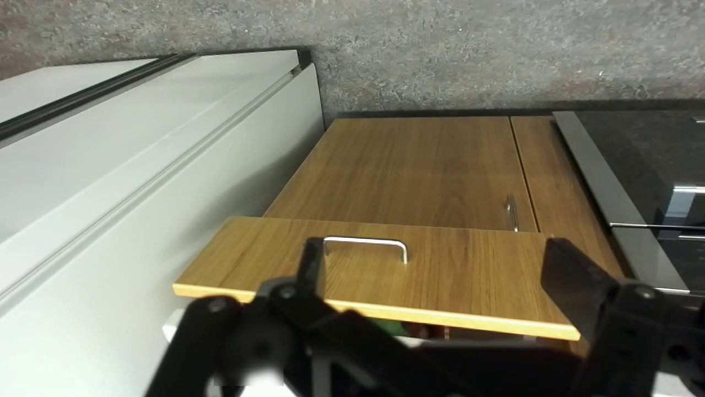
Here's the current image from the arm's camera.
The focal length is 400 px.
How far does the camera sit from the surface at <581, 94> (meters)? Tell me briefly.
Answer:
In camera coordinates, the surface at <581, 94> has a depth of 1.047 meters.
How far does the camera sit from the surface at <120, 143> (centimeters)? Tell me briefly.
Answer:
The surface at <120, 143> appears at a camera distance of 58.1 centimeters.
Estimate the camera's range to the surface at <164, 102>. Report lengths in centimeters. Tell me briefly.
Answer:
Measured from the camera, the surface at <164, 102> is 74.3 centimeters away.
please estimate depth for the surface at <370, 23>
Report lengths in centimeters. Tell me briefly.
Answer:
From the viewpoint of this photo, the surface at <370, 23> is 109.2 centimeters away.
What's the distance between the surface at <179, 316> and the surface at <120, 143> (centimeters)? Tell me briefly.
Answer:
Between the surface at <179, 316> and the surface at <120, 143>, the distance is 27.5 centimeters.
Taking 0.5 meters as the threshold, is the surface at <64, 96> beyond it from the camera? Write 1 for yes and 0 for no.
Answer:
1
